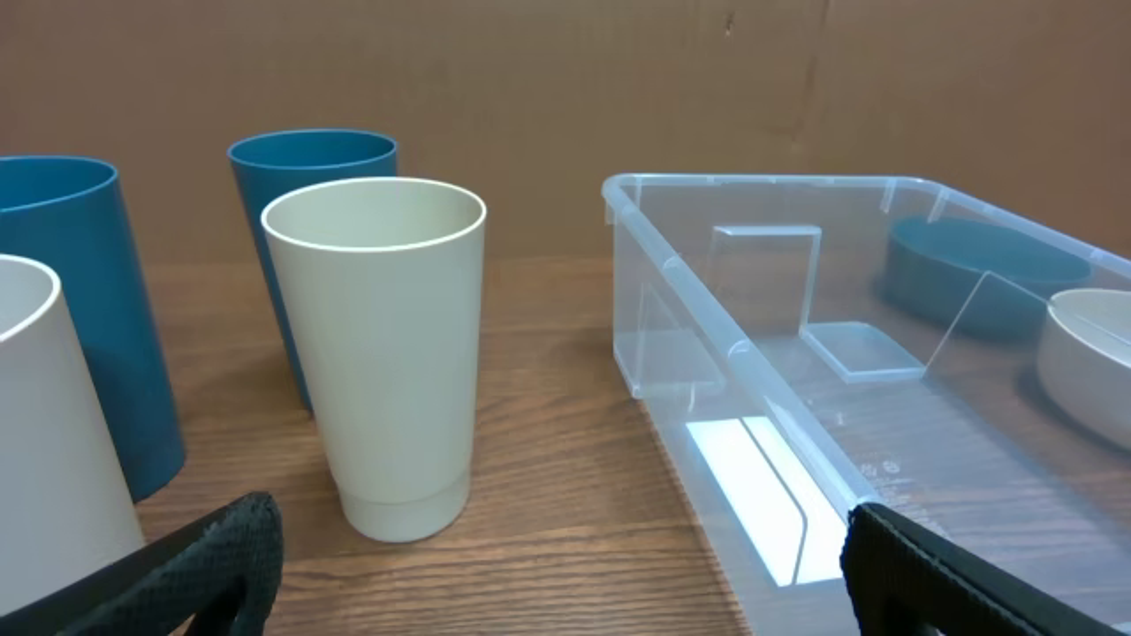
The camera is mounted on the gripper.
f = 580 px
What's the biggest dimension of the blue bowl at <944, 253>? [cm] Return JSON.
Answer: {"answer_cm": 12.4}
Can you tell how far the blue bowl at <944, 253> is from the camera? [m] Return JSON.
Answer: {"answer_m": 0.434}
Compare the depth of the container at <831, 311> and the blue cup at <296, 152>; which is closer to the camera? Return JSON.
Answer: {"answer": "blue cup"}
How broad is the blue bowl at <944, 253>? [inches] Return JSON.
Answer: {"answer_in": 3.0}
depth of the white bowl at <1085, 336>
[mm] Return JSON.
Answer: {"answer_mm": 337}
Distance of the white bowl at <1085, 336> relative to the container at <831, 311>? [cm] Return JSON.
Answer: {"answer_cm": 17.9}
